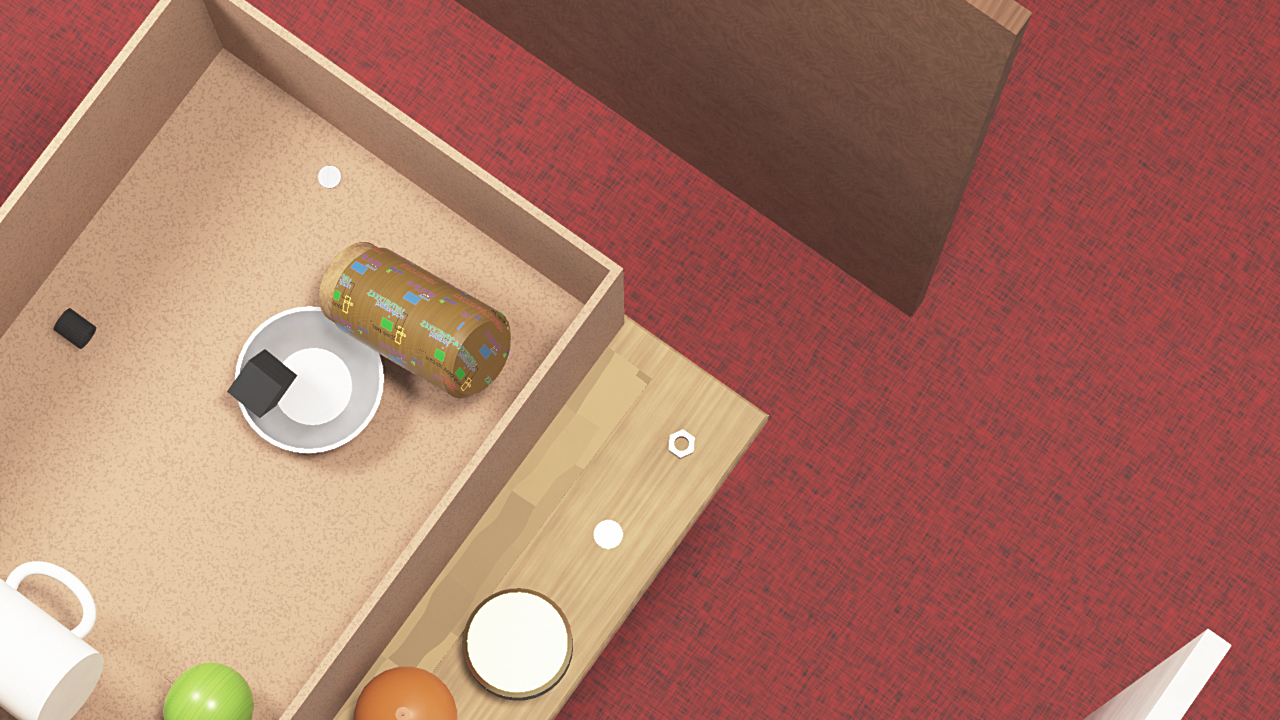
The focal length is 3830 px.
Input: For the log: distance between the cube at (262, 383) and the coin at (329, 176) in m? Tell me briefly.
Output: roughly 0.20 metres
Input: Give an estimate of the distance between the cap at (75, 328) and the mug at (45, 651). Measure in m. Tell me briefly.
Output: Looks like 0.30 metres.
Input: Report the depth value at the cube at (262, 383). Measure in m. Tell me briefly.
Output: Roughly 2.95 metres.
